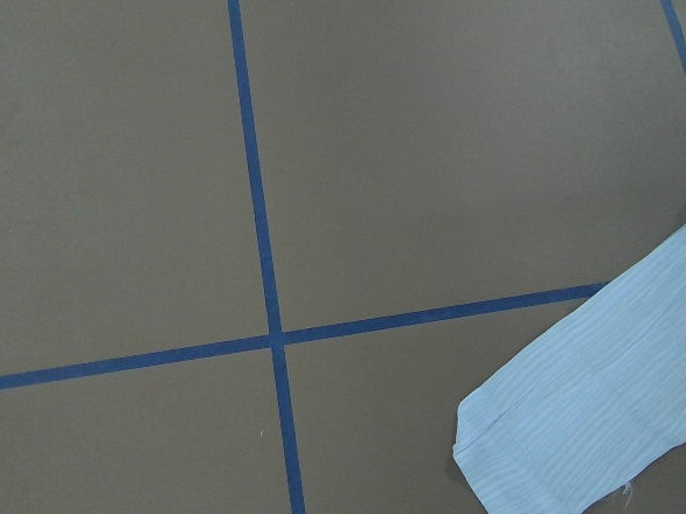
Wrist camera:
Question: Report the depth value at pixel x=226, y=450. Report lengths in cm.
Answer: 40.2

Question: What's the camera's distance to pixel x=207, y=141 in cm?
Answer: 45.8

Question: Is pixel x=233, y=129 more than 20 cm from where the picture was taken? Write 1 for yes and 0 for no.
Answer: 1

Question: What is the distance between the camera and pixel x=619, y=372 in cm?
Answer: 42.2

Question: What's the camera depth reading for pixel x=648, y=277 in cm?
Answer: 44.2

